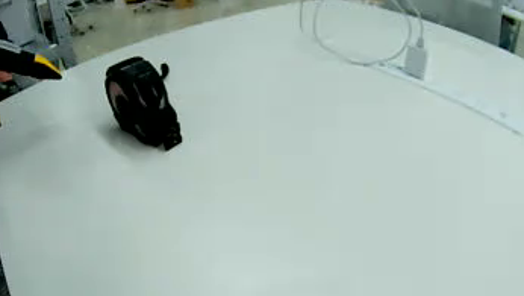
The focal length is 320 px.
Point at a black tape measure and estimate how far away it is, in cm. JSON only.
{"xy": [138, 100], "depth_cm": 32.0}
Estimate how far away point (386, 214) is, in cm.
23.8
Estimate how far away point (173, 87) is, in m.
0.454
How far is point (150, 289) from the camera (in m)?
0.204
